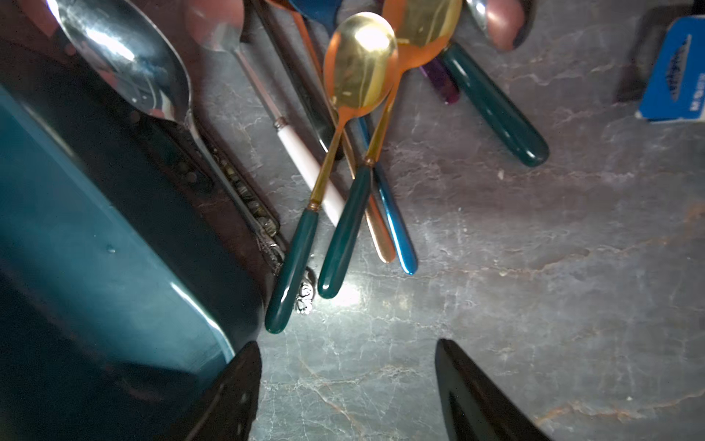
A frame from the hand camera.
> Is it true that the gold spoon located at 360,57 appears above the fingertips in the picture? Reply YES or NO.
YES
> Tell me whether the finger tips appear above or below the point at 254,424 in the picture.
above
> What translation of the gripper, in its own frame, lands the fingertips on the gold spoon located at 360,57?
right: 0.5 centimeters / up: 9.9 centimeters / forward: 8.7 centimeters
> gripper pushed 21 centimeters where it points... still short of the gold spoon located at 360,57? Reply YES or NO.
NO
